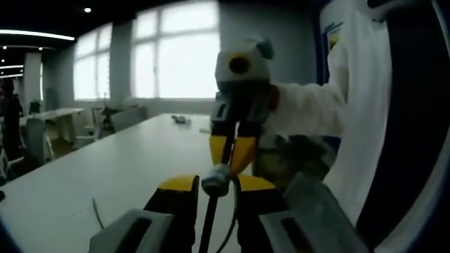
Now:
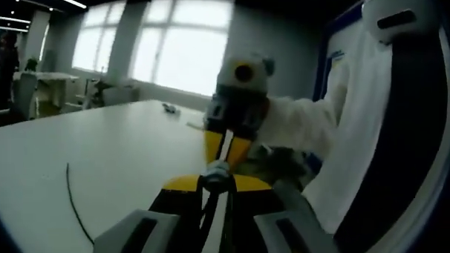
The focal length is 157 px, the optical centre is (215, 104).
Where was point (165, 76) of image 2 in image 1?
[167, 89]
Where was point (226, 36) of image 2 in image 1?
[218, 35]
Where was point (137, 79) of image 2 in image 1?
[141, 97]
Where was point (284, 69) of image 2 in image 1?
[282, 55]
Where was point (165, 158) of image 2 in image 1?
[184, 171]
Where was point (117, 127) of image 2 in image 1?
[132, 150]
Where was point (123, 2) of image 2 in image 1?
[109, 25]
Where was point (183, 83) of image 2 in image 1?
[187, 91]
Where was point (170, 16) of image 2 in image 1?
[158, 28]
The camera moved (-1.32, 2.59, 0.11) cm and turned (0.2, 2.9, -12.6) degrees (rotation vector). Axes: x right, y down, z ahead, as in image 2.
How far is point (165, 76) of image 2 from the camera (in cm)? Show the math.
In image 1: (167, 89)
Lens distortion: small
Without the rotation = (167, 89) rotated by (-0.2, -2.9, 12.6) degrees = (163, 78)
Parallax in x = 163 - 165 = -2 px, too small to triangulate
Depth by eye: about 253.0 cm
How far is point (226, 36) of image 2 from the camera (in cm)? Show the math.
In image 1: (218, 35)
Lens distortion: too large to triangulate
Depth by eye: about 231.4 cm
